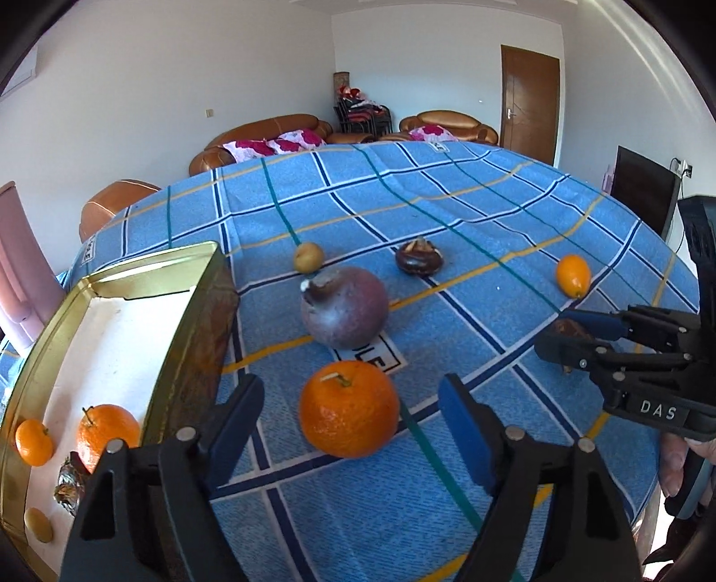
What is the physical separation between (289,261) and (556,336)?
0.747ft

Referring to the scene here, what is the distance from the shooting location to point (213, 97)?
6.225ft

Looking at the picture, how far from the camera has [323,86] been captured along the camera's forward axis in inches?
122.44

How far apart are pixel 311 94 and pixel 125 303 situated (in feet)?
13.459

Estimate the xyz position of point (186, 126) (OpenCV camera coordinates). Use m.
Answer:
(-1.552, -1.708, 1.826)

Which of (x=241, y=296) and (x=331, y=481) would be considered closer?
(x=331, y=481)

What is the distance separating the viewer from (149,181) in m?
1.752

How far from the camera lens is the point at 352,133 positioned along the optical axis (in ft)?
11.041

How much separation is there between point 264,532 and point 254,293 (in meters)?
0.176

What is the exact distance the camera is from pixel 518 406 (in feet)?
0.412

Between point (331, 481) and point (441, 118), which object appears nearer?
point (331, 481)

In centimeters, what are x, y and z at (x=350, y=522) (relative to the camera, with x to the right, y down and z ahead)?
(0.0, 9.5, 9.3)

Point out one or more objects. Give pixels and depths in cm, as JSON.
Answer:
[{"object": "mandarin", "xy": [348, 408], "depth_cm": 10.4}, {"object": "gold tin", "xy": [197, 314], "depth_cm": 14.1}]

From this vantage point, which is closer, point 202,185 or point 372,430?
point 372,430

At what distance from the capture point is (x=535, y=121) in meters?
2.568

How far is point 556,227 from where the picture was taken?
282 millimetres

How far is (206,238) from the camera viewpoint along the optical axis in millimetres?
300

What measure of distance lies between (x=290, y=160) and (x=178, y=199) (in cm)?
17.6
